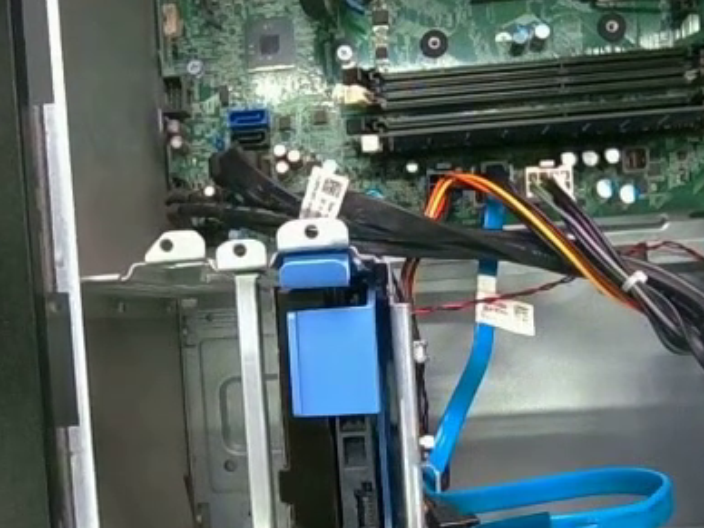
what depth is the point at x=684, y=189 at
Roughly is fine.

12 inches

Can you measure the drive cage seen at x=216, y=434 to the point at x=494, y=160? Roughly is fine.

7 inches

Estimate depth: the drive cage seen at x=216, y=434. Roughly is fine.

13 inches

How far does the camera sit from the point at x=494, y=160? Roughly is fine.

12 inches

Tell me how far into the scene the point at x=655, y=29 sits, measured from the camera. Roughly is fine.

12 inches

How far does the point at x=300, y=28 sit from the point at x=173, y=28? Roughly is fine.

2 inches

